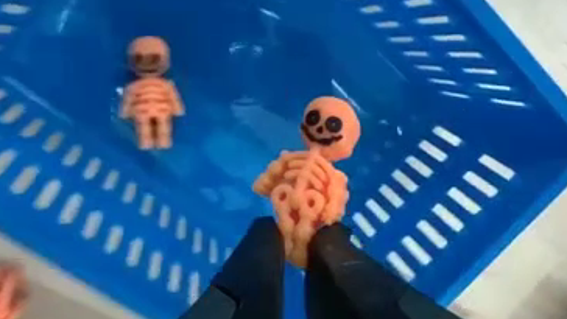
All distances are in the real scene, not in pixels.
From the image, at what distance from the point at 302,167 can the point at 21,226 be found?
7.0cm

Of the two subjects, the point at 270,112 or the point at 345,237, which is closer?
the point at 345,237

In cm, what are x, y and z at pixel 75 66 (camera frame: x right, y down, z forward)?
(-6.6, -3.0, 15.8)

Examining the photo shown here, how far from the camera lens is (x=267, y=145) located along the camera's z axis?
18.2 cm

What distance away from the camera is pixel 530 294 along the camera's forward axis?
22.8cm

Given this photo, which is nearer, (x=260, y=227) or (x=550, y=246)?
(x=260, y=227)

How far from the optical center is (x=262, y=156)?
0.182 meters

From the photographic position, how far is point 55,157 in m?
0.147

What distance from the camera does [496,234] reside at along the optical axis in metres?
0.149

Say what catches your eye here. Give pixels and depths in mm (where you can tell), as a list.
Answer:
- blue mesh basket (416, 91)
- orange skeleton (307, 175): 107 mm

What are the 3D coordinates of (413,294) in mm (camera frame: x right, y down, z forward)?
(19, 20, 74)

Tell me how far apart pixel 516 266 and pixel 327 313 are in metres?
0.168

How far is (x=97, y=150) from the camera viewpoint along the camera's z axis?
164 mm

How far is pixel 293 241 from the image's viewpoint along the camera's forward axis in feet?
0.325

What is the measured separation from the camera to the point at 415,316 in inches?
2.67

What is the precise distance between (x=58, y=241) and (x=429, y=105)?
0.424 feet

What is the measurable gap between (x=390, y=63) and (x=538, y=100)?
0.053 metres

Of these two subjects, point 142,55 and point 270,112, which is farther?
point 270,112
